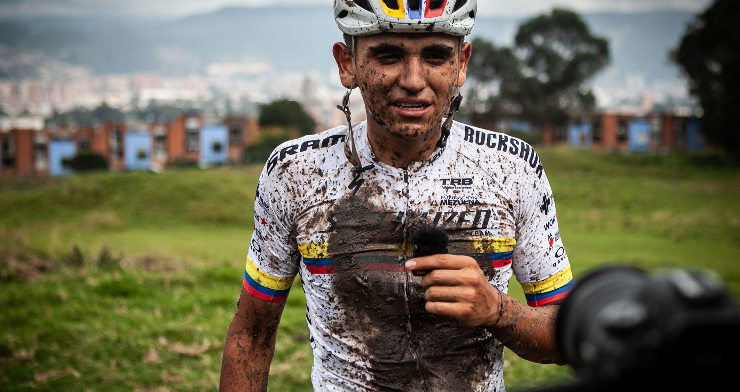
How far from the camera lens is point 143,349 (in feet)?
28.6

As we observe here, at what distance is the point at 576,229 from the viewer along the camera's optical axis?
25.0 metres

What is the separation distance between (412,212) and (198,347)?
670 cm

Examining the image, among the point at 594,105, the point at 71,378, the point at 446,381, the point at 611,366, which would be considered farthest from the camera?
the point at 594,105

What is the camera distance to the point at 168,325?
964 cm

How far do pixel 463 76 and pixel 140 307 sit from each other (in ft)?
29.4

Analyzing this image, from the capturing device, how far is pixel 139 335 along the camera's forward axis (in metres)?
9.15

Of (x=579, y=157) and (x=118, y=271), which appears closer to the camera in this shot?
(x=118, y=271)

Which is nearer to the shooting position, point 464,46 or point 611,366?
point 611,366

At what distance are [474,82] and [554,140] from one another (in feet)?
49.9

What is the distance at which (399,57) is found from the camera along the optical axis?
2.99 metres

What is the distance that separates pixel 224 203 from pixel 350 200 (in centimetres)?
3017

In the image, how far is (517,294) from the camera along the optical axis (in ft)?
42.3

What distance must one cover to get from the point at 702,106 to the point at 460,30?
51.5m

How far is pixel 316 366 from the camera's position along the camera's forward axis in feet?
10.6

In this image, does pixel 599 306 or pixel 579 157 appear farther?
pixel 579 157

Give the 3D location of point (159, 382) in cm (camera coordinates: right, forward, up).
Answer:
(-257, 783, -228)

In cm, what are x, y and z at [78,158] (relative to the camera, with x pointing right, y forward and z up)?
(-3328, 7308, 434)

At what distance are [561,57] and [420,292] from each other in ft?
202

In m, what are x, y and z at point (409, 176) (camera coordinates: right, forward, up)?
(0.19, 3.11, 0.09)

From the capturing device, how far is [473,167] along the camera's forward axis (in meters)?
3.15

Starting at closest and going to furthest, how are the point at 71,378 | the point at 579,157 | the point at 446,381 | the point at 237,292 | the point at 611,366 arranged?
the point at 611,366 < the point at 446,381 < the point at 71,378 < the point at 237,292 < the point at 579,157

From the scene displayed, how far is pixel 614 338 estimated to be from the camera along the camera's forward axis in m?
1.08
